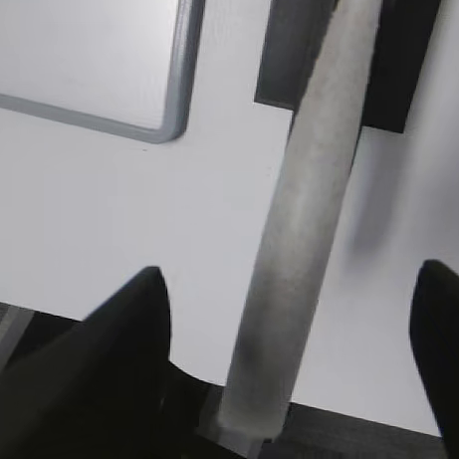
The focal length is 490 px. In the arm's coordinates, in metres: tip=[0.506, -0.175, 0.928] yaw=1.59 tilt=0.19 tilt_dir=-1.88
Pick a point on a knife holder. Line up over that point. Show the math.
Knife holder: at (405, 61)
Where the gripper would land: (291, 304)
Offset right in the image ≈ 0.032 m
Offset up in the image ≈ 0.046 m
Image right, in the arm's axes = (cos(yaw), sin(yaw)) = (cos(1.59), sin(1.59)) = (-0.019, 1.000)
Image up, in the arm's axes = (-sin(yaw), cos(yaw)) = (-1.000, -0.019)
Move = offset right × image right + offset up × image up = 0.032 × (-0.019, 1.000) + 0.046 × (-1.000, -0.019) = (-0.047, 0.031) m
Goal = tip + move = (0.506, -0.175) + (-0.047, 0.031) = (0.459, -0.144) m
Length of the move = √((-0.047)² + 0.031²) = 0.056 m
Lined up already (within 0.02 m)? 0.056 ≥ 0.02, so no
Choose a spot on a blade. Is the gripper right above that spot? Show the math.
Blade: at (305, 211)
Where the gripper would land: (291, 304)
Offset right in the image ≈ 0.002 m
Offset up in the image ≈ 0.024 m
Image right, in the arm's axes = (cos(yaw), sin(yaw)) = (cos(1.59), sin(1.59)) = (-0.019, 1.000)
Image up, in the arm's axes = (-sin(yaw), cos(yaw)) = (-1.000, -0.019)
Move = offset right × image right + offset up × image up = 0.002 × (-0.019, 1.000) + 0.024 × (-1.000, -0.019) = (-0.024, 0.002) m
Goal = tip + move = (0.506, -0.175) + (-0.024, 0.002) = (0.482, -0.173) m
Length of the move = √((-0.024)² + 0.002²) = 0.024 m
Lined up (within 0.02 m)? 0.024 ≥ 0.02, so no
